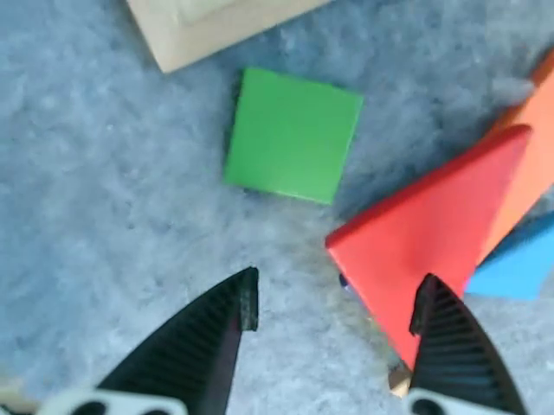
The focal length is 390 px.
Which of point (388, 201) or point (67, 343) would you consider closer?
point (388, 201)

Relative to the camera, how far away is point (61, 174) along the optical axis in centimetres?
12.8

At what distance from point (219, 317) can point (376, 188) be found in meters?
0.068

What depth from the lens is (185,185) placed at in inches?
5.14

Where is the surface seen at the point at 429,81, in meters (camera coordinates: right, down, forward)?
(0.044, -0.038, 0.119)

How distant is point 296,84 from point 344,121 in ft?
0.058

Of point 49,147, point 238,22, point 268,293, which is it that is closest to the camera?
point 238,22

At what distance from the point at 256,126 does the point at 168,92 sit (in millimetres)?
30

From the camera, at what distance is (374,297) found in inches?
5.09

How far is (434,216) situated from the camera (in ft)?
0.391

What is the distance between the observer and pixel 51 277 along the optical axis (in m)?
0.142

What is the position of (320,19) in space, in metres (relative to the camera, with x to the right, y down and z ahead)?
(0.010, -0.054, 0.112)

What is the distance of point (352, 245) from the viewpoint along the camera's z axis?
122mm

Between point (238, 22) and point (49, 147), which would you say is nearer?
point (238, 22)

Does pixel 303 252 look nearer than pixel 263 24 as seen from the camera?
No

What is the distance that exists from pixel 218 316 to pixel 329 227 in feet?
0.180

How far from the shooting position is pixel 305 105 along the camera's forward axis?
4.43 inches

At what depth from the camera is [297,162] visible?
119mm

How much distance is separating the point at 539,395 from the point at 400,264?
109 millimetres

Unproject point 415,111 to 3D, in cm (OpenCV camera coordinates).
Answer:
(4.0, -3.0, 12.3)

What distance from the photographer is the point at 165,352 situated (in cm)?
8.6

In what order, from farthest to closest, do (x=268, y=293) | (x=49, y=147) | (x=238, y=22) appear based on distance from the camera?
(x=268, y=293) > (x=49, y=147) > (x=238, y=22)
